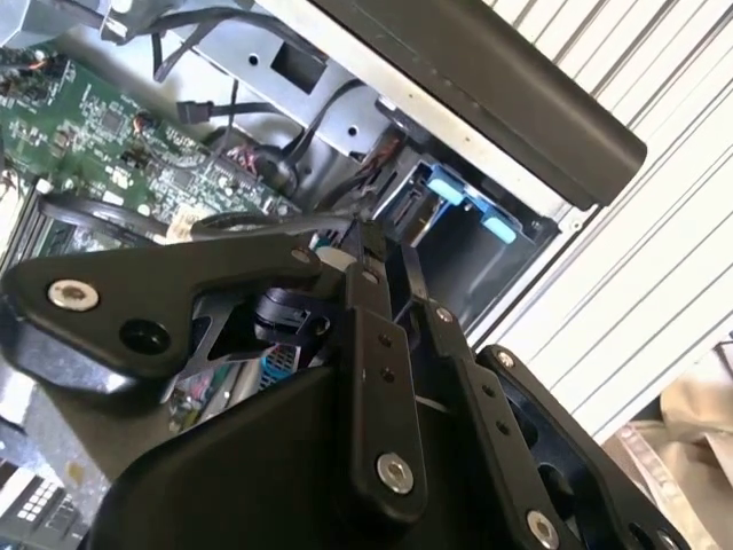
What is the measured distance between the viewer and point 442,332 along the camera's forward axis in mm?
117

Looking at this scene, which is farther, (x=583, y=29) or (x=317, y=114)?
(x=583, y=29)

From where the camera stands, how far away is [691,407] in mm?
735

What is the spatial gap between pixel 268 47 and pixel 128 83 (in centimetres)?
14.6

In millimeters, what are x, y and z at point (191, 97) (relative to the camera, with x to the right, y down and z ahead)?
(-122, -124, 317)

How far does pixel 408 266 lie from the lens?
5.69 inches

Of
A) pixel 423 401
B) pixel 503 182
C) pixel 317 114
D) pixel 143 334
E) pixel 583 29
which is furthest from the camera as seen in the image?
pixel 583 29

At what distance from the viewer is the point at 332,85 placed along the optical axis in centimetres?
23.2

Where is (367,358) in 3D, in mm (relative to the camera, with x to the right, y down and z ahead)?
(0, 15, 83)

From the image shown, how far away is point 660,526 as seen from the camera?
82 mm

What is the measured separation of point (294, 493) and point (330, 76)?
0.702 feet

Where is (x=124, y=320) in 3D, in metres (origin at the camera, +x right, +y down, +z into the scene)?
(-0.036, 0.007, 0.068)

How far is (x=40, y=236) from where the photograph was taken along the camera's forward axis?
323 millimetres

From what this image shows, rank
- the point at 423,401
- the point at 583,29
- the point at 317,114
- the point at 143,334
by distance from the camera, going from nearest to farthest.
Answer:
the point at 143,334 → the point at 423,401 → the point at 317,114 → the point at 583,29

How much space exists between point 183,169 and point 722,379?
0.86 m

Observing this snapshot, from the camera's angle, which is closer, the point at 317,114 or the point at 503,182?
the point at 503,182

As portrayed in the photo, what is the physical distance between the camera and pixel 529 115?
6.84 inches

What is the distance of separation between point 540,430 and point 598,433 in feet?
1.41

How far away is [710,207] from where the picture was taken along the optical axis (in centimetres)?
36.6

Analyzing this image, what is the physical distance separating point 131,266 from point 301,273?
37 millimetres

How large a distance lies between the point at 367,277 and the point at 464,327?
0.409 feet

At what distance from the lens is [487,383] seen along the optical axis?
0.313 feet
